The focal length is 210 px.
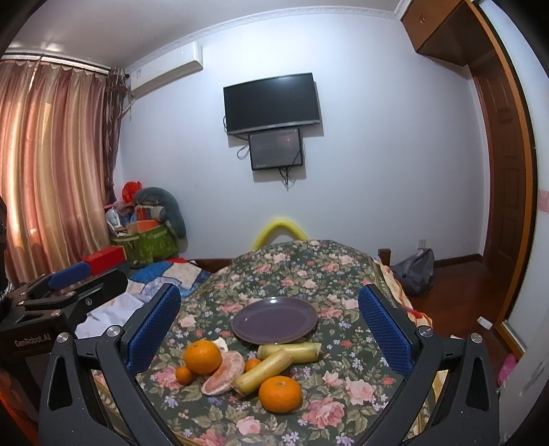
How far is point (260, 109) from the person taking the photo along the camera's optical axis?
1.448m

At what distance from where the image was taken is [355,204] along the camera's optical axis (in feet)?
5.135

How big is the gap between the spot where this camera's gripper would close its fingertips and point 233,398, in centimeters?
26.6

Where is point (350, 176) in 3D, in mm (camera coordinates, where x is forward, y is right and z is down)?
(1518, 637, -394)

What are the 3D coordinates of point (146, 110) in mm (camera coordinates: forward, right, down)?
(1691, -1264, -1219)

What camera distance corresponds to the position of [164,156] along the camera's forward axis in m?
1.765

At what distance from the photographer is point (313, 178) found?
1.579 meters

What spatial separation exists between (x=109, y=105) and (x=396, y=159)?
110.91 inches

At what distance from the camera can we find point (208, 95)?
155.6cm

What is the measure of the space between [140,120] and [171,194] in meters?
0.926

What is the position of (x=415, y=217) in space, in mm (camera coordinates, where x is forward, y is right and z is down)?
(1486, 1248, -88)

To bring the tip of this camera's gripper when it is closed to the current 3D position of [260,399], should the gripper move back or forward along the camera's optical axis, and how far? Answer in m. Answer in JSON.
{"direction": "forward", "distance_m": 0.104}

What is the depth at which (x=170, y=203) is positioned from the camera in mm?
1713

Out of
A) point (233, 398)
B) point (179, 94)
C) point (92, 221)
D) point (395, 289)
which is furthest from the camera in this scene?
point (179, 94)

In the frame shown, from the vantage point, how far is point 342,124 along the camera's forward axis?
142.7 cm

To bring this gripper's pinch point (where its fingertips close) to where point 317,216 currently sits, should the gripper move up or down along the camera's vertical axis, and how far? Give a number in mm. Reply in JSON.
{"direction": "up", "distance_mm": 121}

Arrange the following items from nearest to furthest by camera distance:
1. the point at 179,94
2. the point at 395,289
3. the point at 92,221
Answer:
the point at 395,289 → the point at 92,221 → the point at 179,94

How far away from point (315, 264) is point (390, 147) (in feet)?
4.177

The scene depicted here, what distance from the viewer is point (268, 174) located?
5.367ft

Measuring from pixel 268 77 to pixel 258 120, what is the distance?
0.434 meters

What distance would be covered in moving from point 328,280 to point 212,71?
1.918 metres

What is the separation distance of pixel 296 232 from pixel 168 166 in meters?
1.311

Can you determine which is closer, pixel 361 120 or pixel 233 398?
pixel 233 398

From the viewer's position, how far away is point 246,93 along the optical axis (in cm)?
143.1

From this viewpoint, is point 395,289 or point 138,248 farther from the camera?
point 138,248

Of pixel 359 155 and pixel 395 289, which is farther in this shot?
pixel 359 155

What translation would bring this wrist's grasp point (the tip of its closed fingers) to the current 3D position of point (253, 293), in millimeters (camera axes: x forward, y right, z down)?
(502, -46, 165)
